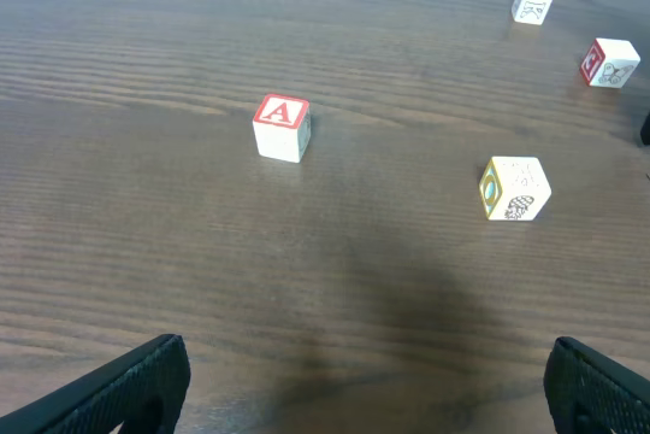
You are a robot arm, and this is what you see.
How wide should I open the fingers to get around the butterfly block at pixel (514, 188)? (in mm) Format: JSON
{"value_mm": 43}
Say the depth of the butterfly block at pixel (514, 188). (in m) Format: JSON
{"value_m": 0.230}
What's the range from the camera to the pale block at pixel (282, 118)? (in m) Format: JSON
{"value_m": 0.251}
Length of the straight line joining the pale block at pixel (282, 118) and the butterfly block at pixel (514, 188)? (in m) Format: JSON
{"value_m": 0.150}
